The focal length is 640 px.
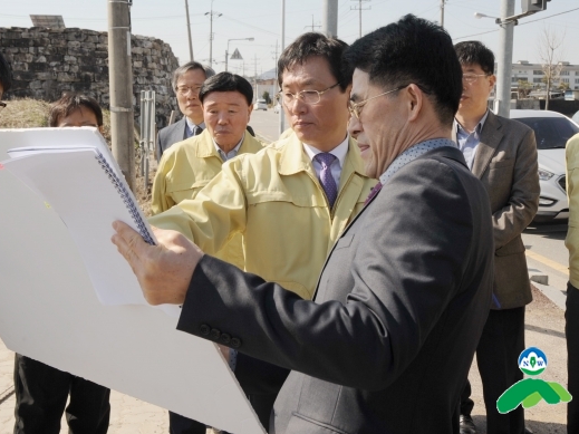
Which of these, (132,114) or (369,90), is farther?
(132,114)

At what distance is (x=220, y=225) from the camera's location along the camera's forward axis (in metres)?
2.08

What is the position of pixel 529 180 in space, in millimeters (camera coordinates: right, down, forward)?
(1225, -188, 3263)

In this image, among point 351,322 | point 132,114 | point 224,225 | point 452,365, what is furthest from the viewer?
point 132,114

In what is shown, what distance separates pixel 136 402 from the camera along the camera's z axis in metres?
3.86

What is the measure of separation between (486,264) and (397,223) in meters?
0.26

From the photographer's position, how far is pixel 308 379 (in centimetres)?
139

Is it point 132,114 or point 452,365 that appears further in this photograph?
point 132,114

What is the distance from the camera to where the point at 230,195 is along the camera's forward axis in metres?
2.18

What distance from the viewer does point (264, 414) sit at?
213 centimetres

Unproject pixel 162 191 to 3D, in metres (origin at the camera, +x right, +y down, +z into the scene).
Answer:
(-0.72, -0.15, 3.66)

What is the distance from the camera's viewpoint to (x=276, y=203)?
7.38 feet

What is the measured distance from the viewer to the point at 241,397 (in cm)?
134

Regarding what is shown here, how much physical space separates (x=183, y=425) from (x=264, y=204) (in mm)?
1232

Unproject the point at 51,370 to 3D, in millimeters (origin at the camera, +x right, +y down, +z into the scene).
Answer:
(-1032, 668, 2797)

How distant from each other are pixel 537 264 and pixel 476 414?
13.1 feet

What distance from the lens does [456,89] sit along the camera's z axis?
1.44 m

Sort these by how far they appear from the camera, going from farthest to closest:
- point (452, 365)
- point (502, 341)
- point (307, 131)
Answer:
point (502, 341) > point (307, 131) > point (452, 365)

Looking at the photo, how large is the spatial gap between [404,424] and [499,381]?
6.93ft

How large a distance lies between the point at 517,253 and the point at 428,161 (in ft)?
7.33

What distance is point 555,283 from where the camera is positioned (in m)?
6.51

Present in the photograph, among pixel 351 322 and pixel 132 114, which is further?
pixel 132 114

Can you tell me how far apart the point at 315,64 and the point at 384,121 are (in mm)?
1139
